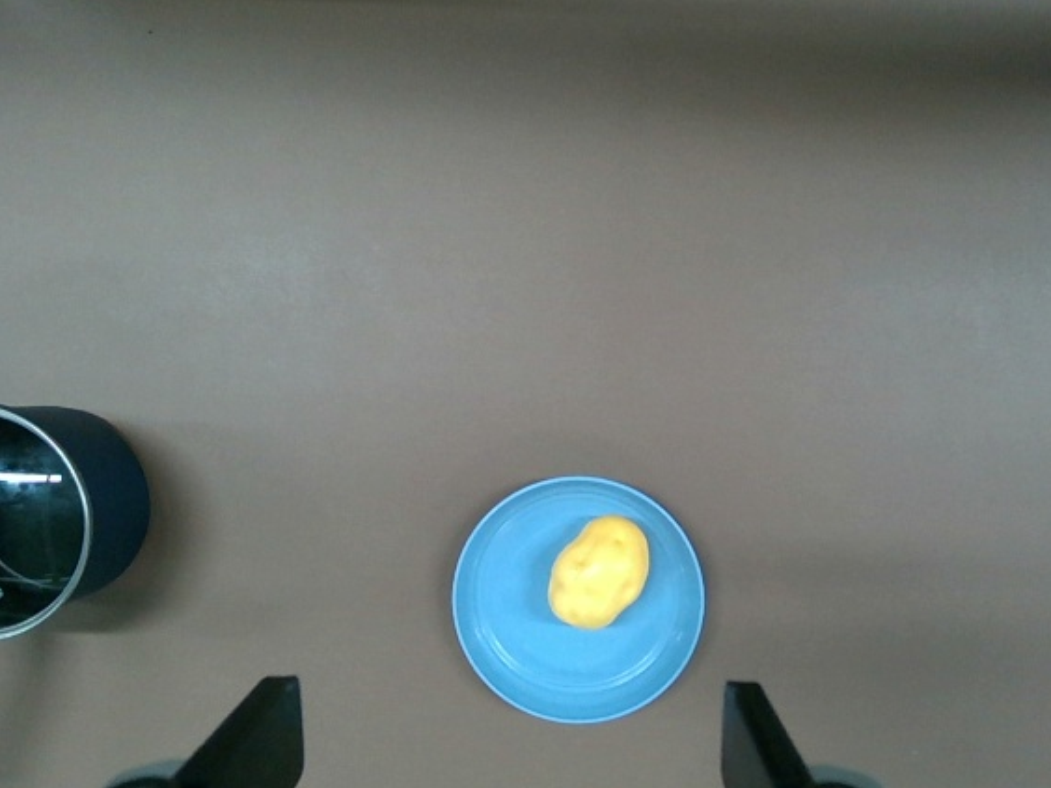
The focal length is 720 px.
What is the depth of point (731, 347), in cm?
57.9
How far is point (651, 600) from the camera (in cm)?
58.3
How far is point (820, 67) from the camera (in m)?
0.563
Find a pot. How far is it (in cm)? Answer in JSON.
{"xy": [107, 498], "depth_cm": 53.0}
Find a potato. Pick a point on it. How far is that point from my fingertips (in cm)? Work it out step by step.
Where the fingertips would meet: pixel (519, 697), depth ≈ 16.4 cm
Potato: pixel (602, 569), depth ≈ 54.2 cm
Ahead = object depth - fingertip depth = 54.2 - 16.4 = 37.8 cm
Right of the fingertips ≈ 3.7 cm
Down from the fingertips ≈ 4.1 cm
Total distance = sqrt(ahead^2 + right^2 + down^2) = sqrt(37.8^2 + 3.7^2 + 4.1^2) = 38.2 cm
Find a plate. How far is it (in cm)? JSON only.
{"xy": [526, 662], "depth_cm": 58.9}
